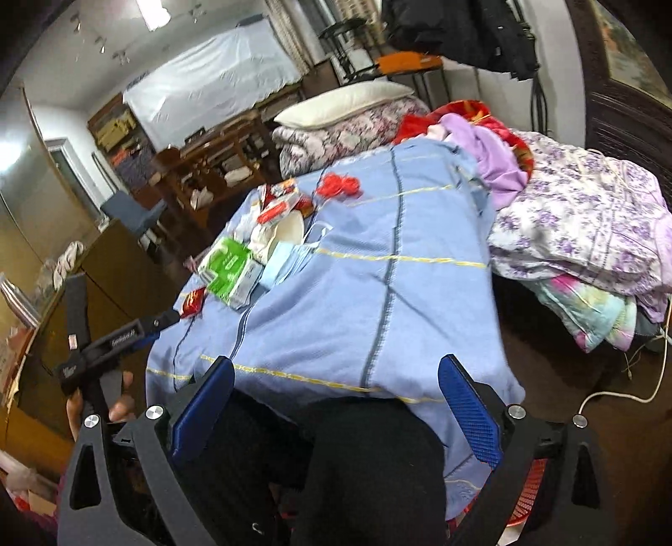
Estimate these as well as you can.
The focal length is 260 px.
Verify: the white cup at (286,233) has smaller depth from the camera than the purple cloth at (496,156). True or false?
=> True.
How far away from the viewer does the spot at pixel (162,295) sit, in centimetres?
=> Depth: 117.1 centimetres.
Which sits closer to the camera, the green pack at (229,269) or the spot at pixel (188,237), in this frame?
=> The green pack at (229,269), it seems.
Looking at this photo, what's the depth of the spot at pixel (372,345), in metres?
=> About 0.229 metres.
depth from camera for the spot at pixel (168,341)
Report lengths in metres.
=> The spot at pixel (168,341) sits about 0.350 metres away.
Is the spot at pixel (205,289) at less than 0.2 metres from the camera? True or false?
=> False.
